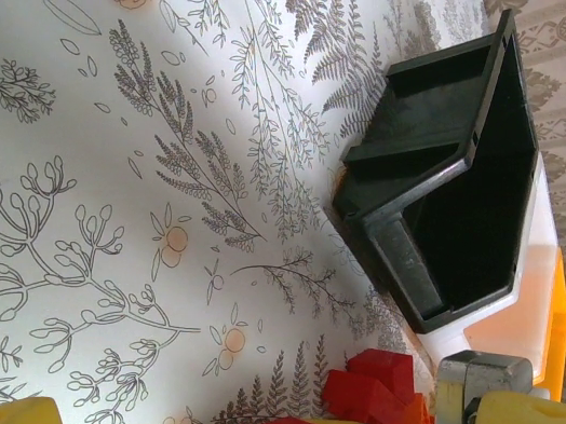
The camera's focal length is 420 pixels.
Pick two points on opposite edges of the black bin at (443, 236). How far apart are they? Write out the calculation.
True size ≈ 18.0 cm
Opposite edges: (413, 60), (461, 315)
Apparent size = √((461 − 413)² + (315 − 60)²) = 259 px
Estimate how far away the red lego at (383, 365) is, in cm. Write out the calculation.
True size ≈ 3.7 cm
Opposite edges: (362, 353), (413, 383)
Apparent size = √((413 − 362)² + (383 − 353)²) = 59 px
Depth = focal length × true size ÷ apparent size = 420 × 3.7 ÷ 59 = 26.3 cm
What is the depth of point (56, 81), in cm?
14.0
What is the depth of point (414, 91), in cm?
28.2
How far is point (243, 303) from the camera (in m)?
0.20
